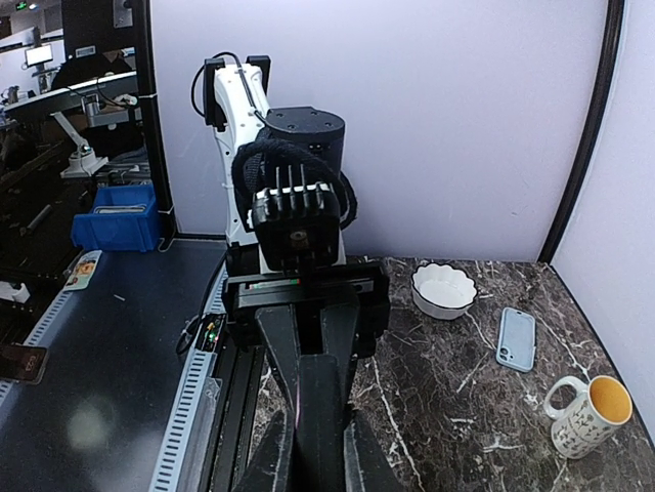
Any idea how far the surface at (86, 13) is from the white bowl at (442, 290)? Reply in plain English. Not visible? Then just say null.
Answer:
They're about 100.5 centimetres apart.
